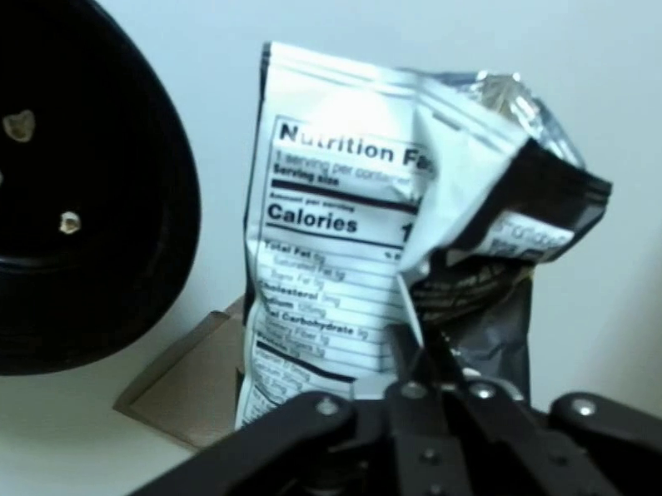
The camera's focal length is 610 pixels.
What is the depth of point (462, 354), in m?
0.158
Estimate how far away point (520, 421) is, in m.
0.114
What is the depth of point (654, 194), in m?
0.275
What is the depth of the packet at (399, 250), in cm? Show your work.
Real span ~ 7.2 cm
Edge pixels: (245, 233), (533, 265)
Apparent span = sqrt((533 - 245)**2 + (265 - 233)**2) = 290 px
Distance from the camera = focal length * real span / apparent span = 610 * 7.2 / 290 = 15.1 cm
